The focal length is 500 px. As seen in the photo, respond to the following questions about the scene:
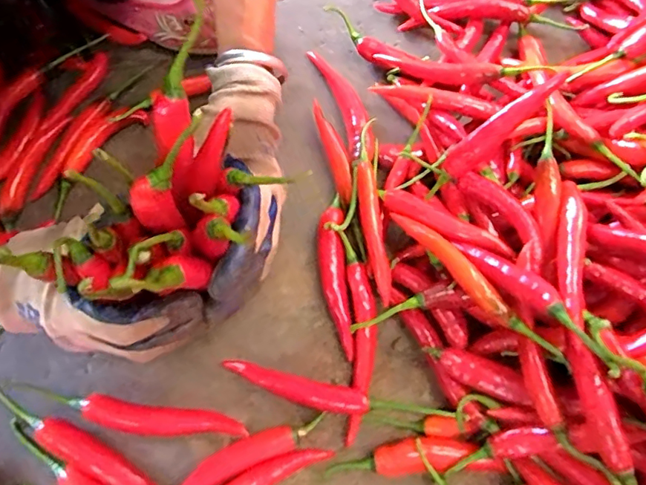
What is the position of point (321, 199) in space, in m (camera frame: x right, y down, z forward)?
(-0.001, -0.038, 0.418)

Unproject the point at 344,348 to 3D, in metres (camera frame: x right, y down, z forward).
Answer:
(0.016, 0.076, 0.383)

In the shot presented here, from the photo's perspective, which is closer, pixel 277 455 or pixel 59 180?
pixel 277 455

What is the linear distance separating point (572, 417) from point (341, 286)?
0.17 meters

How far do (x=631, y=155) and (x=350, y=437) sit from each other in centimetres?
29.2

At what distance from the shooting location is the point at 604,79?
1.299 ft

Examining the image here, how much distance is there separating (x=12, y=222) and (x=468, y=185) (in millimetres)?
360

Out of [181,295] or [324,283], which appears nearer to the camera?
[181,295]

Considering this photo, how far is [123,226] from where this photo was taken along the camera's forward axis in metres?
0.28

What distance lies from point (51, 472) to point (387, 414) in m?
0.23

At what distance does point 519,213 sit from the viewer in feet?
1.16

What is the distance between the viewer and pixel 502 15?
0.45 m

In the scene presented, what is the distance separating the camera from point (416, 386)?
389mm

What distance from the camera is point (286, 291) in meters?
0.40

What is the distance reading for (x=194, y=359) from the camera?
1.272 feet

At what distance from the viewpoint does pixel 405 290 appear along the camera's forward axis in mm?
389

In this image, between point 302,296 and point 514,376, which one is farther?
point 302,296

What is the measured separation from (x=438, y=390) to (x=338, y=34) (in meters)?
0.33

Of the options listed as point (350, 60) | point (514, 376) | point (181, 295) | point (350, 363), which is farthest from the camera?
point (350, 60)

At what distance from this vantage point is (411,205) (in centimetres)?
38.2

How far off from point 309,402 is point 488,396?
0.405ft

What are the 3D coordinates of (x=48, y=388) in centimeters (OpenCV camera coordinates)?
(-19.6, 10.1, 37.3)

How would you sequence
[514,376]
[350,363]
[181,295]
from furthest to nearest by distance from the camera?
1. [350,363]
2. [514,376]
3. [181,295]
